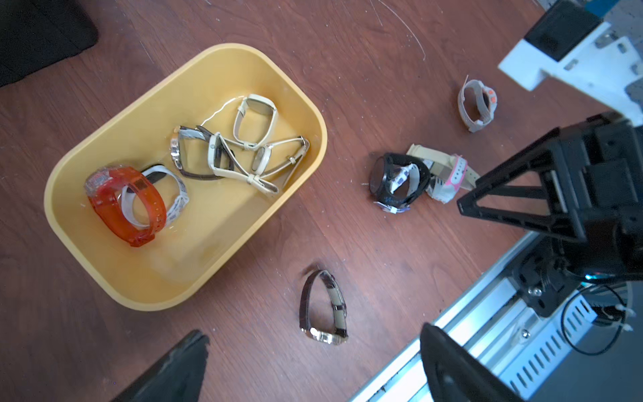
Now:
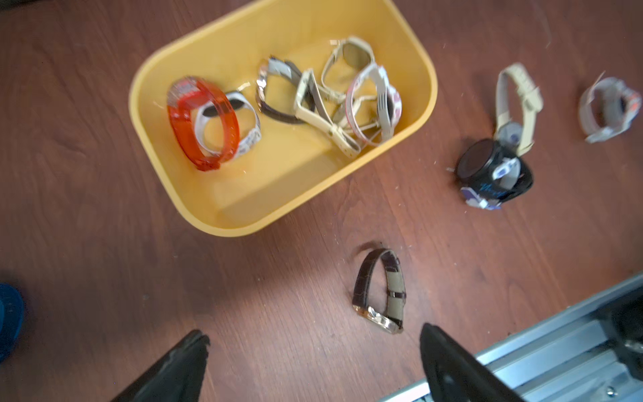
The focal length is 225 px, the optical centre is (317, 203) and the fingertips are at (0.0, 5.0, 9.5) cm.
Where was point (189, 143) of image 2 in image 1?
[118, 224]
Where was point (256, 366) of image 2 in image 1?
out of view
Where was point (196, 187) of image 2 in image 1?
[133, 265]
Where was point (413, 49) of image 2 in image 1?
[301, 99]
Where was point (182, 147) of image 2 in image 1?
[112, 229]
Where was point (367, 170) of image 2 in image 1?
[293, 202]
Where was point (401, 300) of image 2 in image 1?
[342, 311]
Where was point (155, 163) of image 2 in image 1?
[83, 260]
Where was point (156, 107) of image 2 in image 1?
[75, 203]
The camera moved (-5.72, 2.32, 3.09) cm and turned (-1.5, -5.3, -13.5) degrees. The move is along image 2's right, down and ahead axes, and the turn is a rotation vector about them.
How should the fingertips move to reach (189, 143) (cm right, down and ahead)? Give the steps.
In image 1: (118, 224)
Lens distortion: small
With the camera's turn undone = (118, 224) rotated by (1.5, 5.3, 13.5) degrees = (153, 176)
Disparity in x = 153 - 189 = -36 px
Pixels from centre = 153 - 317 = -164 px
Depth = (focal length × move right - pixels from centre × move ahead) / disparity = (225 × (-5.72) - (-164) × 3.09) / (-36) = (-1287 - (-506.76)) / (-36) = -780.24 / (-36) = 21.7 cm
Right of the camera ≈ -12.4 cm
Down from the camera ≈ -5.5 cm
From the fingertips = (right, down, depth) - fingertips = (-12.4, -5.5, 21.7) - (0.0, 5.0, 9.5) = (-12.4, -10.5, 12.2) cm
If I closed now, would that point be between the fingertips? no
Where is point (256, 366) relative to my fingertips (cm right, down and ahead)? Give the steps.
In image 1: out of view, so can't triangulate
Depth ≈ 21.9 cm
Right of the camera ≈ -6.0 cm
Down from the camera ≈ 14.8 cm
From the fingertips = (right, down, depth) - fingertips = (-6.0, 14.8, 21.9) - (0.0, 5.0, 9.5) = (-6.0, 9.8, 12.4) cm
If I closed now, would that point be between the fingertips? no
